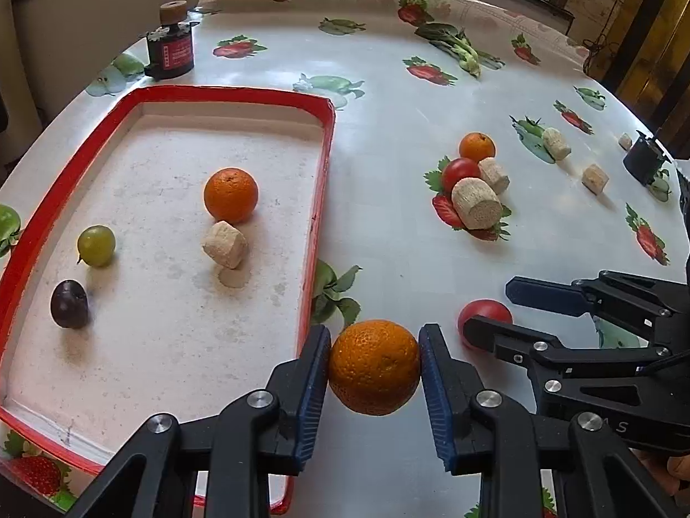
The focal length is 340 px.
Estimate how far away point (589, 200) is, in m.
0.335
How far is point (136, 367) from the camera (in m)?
0.147
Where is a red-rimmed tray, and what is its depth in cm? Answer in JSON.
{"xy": [175, 341], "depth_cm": 16.2}
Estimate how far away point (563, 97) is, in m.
0.535
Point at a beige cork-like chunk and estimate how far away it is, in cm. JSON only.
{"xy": [478, 205], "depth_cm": 24.4}
